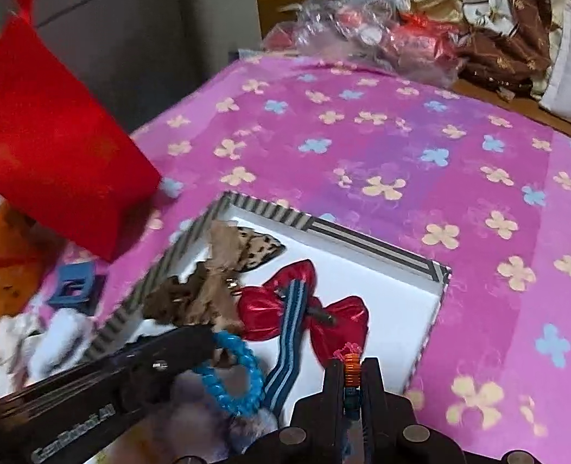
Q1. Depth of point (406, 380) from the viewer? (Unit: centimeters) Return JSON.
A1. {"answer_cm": 21}

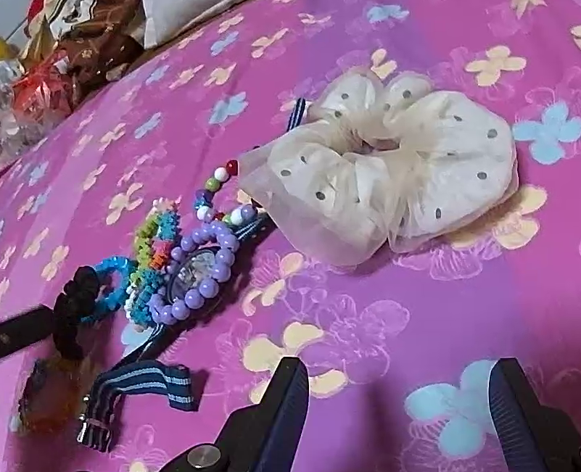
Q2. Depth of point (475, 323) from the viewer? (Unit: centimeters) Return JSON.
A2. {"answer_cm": 15}

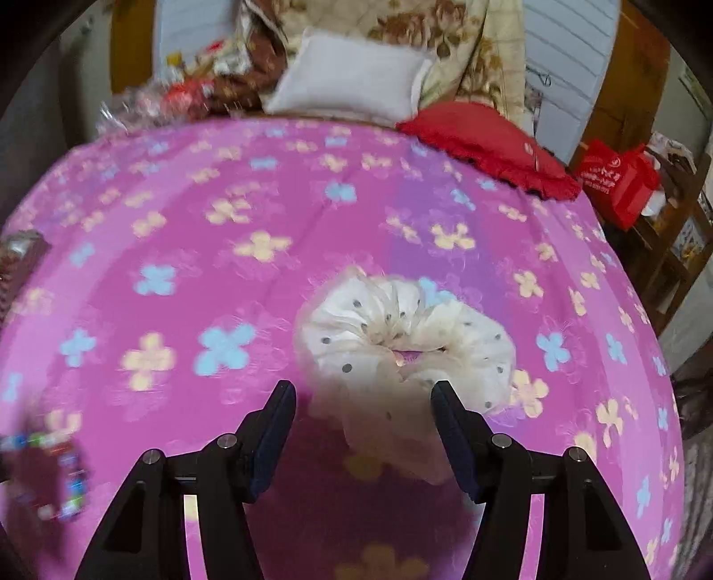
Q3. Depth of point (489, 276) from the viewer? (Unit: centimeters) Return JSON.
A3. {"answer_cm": 22}

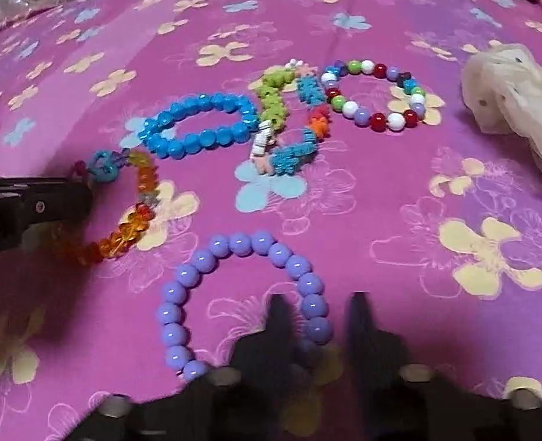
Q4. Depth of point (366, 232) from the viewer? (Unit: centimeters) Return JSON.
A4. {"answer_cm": 15}

